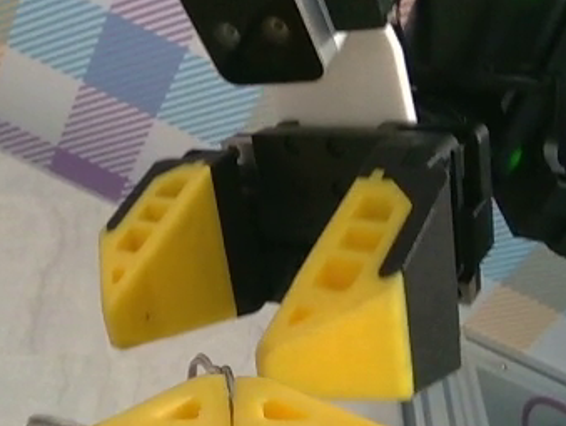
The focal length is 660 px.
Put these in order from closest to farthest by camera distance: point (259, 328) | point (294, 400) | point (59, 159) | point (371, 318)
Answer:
1. point (294, 400)
2. point (371, 318)
3. point (259, 328)
4. point (59, 159)

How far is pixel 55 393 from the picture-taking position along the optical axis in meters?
0.484

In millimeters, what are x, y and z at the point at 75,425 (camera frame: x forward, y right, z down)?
(460, -146, 149)

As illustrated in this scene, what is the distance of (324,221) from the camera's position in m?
0.227

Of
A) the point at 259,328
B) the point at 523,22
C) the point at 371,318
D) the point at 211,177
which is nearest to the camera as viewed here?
the point at 371,318

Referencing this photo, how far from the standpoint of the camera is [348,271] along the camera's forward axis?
0.542 feet

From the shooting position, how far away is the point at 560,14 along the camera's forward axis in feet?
0.809

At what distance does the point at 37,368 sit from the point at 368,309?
407mm

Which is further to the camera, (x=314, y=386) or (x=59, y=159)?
(x=59, y=159)

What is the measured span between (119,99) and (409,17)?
486 millimetres

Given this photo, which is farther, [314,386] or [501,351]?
[501,351]

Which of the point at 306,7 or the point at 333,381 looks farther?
the point at 306,7

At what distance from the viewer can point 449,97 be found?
0.270 metres

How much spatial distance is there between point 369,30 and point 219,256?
88 millimetres

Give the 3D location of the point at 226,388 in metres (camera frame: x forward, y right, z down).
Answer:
(0.087, -0.008, 0.023)

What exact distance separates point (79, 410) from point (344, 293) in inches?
15.27

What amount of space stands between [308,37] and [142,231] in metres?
0.078

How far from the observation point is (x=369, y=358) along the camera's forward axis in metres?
0.159

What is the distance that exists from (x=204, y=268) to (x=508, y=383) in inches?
25.95

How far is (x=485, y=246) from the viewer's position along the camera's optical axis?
0.690 ft

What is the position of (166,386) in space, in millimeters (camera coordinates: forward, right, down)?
(540, -96, 141)

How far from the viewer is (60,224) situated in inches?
24.32

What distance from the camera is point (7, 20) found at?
2.125ft
